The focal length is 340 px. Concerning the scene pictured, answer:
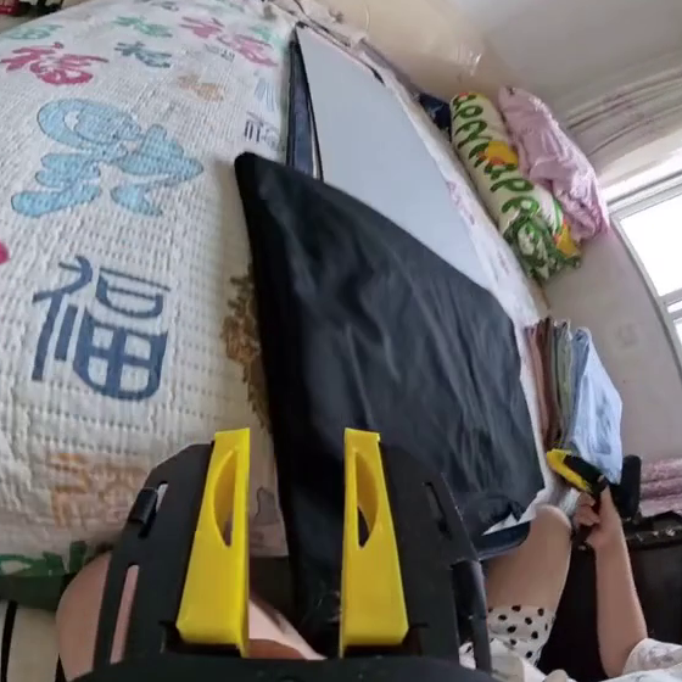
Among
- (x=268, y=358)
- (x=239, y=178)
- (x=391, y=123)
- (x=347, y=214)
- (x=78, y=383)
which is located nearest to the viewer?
(x=78, y=383)

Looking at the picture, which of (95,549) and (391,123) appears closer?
(95,549)

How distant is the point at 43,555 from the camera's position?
22.5cm

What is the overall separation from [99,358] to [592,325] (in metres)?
2.902

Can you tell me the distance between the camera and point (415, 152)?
128.0cm

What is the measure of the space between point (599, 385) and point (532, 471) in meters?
0.787

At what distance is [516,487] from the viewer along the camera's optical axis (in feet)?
2.284

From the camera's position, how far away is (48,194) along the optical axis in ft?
0.889

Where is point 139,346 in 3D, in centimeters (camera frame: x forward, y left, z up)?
(27.0, 17.5, 0.2)

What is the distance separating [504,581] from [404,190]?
1087 millimetres

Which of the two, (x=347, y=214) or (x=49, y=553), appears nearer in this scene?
(x=49, y=553)

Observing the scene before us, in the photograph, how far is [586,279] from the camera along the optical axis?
2.371 metres

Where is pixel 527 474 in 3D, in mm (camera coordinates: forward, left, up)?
(774, -494, -313)

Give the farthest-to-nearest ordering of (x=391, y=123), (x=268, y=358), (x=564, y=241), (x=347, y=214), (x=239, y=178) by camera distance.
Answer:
1. (x=564, y=241)
2. (x=391, y=123)
3. (x=347, y=214)
4. (x=239, y=178)
5. (x=268, y=358)

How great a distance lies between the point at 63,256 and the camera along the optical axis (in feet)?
0.849

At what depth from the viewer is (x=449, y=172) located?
1783 mm

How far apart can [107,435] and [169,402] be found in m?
0.061

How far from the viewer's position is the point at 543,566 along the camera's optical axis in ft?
2.390

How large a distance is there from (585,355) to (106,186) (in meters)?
1.565

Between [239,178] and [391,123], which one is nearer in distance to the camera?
[239,178]

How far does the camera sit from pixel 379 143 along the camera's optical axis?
3.287ft

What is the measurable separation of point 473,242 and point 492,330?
428 mm

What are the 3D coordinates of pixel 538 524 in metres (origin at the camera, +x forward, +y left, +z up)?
(0.832, -0.611, -0.499)
